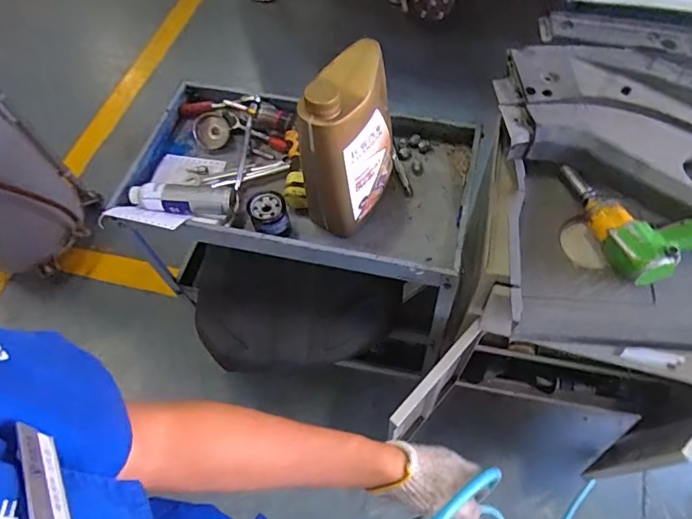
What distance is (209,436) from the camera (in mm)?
427

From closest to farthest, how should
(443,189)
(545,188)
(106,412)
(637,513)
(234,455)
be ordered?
(106,412) → (234,455) → (545,188) → (443,189) → (637,513)

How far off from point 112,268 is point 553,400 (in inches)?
59.94

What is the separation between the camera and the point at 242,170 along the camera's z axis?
101.5 cm

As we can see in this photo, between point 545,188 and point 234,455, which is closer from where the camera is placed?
point 234,455

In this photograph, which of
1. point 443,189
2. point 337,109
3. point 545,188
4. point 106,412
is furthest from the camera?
point 443,189

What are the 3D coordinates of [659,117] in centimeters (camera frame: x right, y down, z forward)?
(56.5, -25.5, 84.7)

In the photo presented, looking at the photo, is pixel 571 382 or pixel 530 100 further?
pixel 571 382

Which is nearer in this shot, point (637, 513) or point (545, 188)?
point (545, 188)

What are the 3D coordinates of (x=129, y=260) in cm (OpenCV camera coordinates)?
(-76.7, 0.4, 179.0)

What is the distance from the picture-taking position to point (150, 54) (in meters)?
2.381

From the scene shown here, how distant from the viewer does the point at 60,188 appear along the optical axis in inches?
65.06

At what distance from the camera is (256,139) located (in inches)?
42.68

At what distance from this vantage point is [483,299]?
2.956 feet

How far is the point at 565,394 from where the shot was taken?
4.463 feet

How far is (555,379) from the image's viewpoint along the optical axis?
134.6 centimetres

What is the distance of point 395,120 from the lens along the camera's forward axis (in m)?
1.021

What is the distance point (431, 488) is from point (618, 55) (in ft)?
2.808

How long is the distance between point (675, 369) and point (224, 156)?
969 millimetres

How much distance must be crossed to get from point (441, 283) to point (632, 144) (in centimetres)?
42.9

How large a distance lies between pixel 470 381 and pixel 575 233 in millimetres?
644

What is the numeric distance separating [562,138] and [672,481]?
1.136 m

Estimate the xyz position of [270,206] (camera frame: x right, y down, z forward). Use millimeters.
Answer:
(-136, -97, 899)
